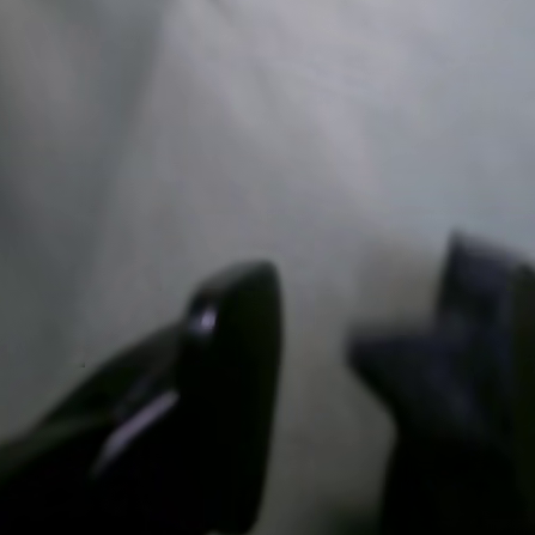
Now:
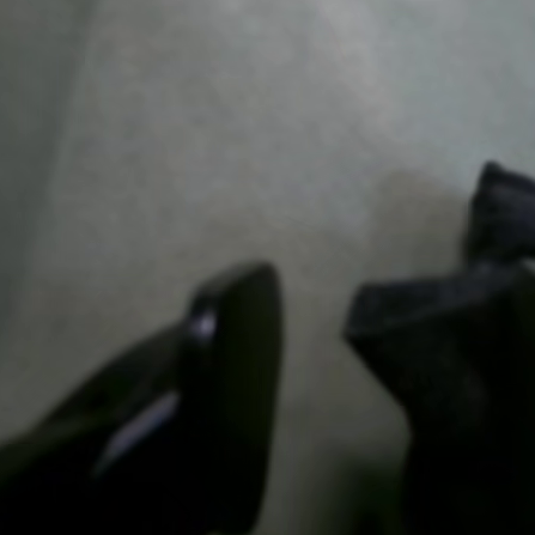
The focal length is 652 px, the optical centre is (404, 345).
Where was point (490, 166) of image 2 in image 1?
[456, 231]
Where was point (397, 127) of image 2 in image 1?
[378, 209]
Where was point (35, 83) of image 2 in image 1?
[84, 177]
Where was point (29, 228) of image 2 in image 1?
[77, 292]
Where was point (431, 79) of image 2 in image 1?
[406, 170]
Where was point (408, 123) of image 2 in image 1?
[387, 206]
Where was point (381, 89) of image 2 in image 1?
[364, 178]
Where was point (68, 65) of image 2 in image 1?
[111, 162]
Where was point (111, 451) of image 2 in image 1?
on the gripper
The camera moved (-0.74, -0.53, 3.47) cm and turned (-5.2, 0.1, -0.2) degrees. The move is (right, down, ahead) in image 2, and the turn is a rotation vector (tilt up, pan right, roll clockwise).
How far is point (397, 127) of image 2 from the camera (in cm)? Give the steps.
Match in image 1: (378, 209)
Lens distortion: small
With the camera's turn undone = (378, 209) rotated by (5.2, -0.1, 0.2) degrees = (377, 146)
Parallax in x = 377 - 397 = -20 px
Pixels from centre = 377 - 404 = -27 px
Depth = (focal length * move right - pixels from centre * move ahead) / parallax = (652 * (-0.74) - (-27) * 3.47) / (-20) = (-482.48 - (-93.69)) / (-20) = -388.79 / (-20) = 19.4 cm
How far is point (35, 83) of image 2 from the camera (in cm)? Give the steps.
Match in image 1: (84, 177)
Lens distortion: small
With the camera's turn undone = (84, 177) rotated by (5.2, -0.1, 0.2) degrees = (74, 111)
Parallax in x = 74 - 35 = 39 px
Pixels from centre = 74 - 404 = -330 px
Depth = (focal length * move right - pixels from centre * move ahead) / parallax = (652 * (-0.74) - (-330) * 3.47) / 39 = (-482.48 - (-1145.1)) / 39 = 662.62 / 39 = 17.0 cm
